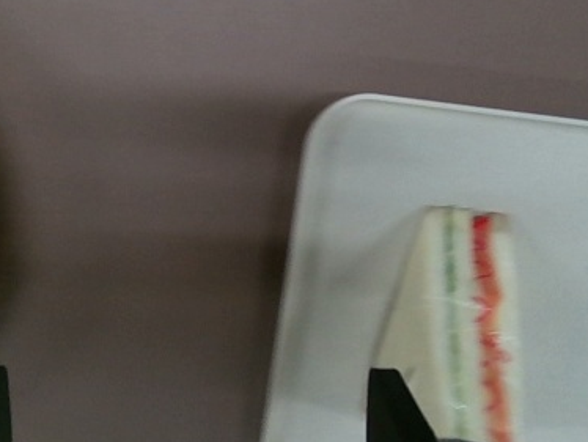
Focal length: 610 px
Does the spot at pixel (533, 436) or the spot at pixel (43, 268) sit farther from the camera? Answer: The spot at pixel (533, 436).
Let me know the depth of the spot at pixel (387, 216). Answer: 0.369m.
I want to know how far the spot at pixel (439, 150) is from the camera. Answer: 0.358m.
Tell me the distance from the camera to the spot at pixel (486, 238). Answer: 0.362m.
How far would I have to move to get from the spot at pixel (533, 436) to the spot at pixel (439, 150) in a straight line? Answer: 0.208m.
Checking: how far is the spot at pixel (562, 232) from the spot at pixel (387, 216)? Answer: 0.105m.
